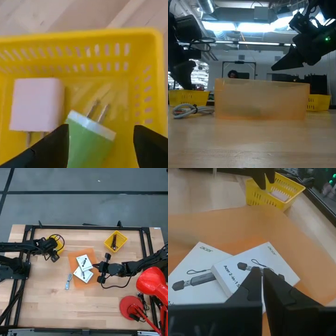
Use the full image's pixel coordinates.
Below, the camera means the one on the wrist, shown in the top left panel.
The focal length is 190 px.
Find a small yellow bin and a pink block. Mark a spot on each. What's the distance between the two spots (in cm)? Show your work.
Small yellow bin: at (48, 69), depth: about 16.9 cm
Pink block: at (36, 104), depth: about 15.5 cm
Offset across the image: about 3.2 cm
Depth offset = 16.9 - 15.5 = 1.4 cm
Distance = sqrt(offset across the image^2 + depth offset^2) = sqrt(3.2^2 + 1.4^2) = 3.5 cm
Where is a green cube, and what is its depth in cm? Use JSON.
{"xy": [88, 146], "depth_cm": 14.5}
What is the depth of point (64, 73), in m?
0.173
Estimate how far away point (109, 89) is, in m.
0.169
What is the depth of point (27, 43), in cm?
13.9
